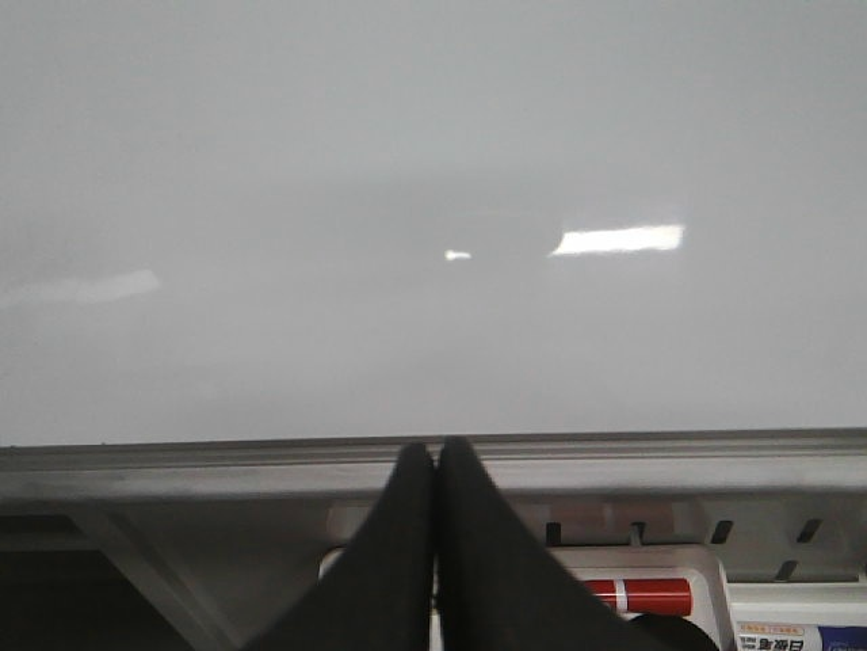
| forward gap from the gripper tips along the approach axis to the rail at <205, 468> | 10 cm. |
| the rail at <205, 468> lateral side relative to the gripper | Left. |
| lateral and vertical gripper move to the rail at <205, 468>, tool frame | 8 cm left, 6 cm down. |
